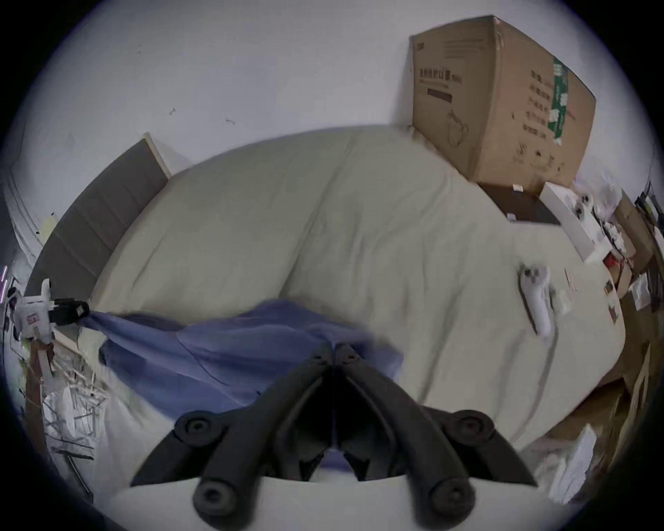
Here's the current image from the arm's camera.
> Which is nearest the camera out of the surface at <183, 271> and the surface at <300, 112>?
surface at <183, 271>
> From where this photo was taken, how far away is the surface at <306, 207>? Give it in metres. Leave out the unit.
0.425
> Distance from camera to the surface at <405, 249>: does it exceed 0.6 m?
no
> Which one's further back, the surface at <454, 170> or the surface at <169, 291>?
surface at <454, 170>
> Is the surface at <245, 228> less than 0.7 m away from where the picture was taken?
yes
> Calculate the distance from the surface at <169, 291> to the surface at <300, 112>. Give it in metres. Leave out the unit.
0.959
